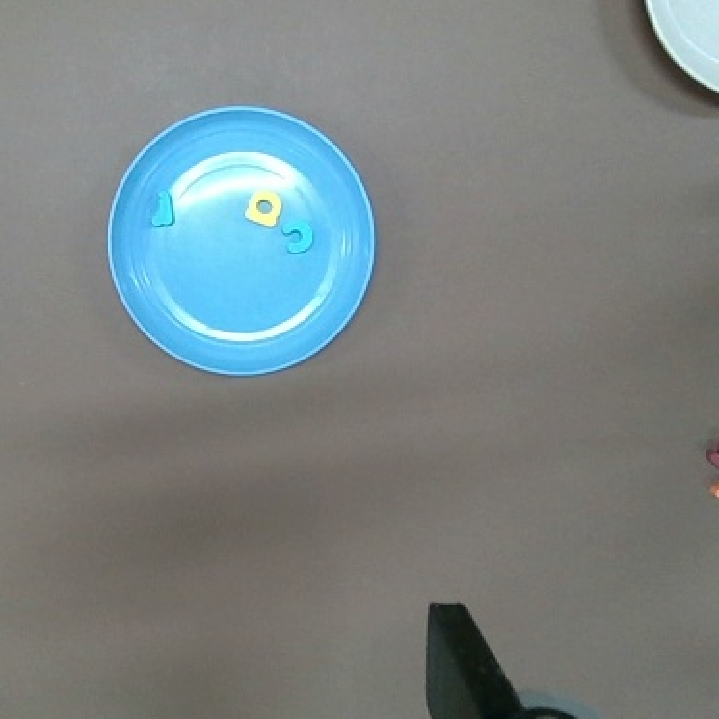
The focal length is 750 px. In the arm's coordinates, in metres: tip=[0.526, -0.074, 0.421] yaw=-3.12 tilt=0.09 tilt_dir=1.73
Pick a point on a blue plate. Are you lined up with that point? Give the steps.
Blue plate: at (232, 301)
Going straight down, the gripper lands at: (236, 320)
Gap right in the picture ≈ -0.003 m
Gap up in the picture ≈ 0.015 m
Picture right, in the arm's axes = (cos(yaw), sin(yaw)) = (cos(-3.12), sin(-3.12)) = (-1.000, -0.022)
Picture up, in the arm's axes = (-sin(yaw), cos(yaw)) = (0.022, -1.000)
Move = gap right · picture right + gap up · picture up = -0.003 · (-1.000, -0.022) + 0.015 · (0.022, -1.000) = (0.003, -0.015) m
Target = tip + move = (0.526, -0.074) + (0.003, -0.015) = (0.529, -0.089) m
Length of the move = √(0.003² + (-0.015)²) = 0.015 m
Lined up (within 0.02 m)? 0.015 < 0.02, so yes
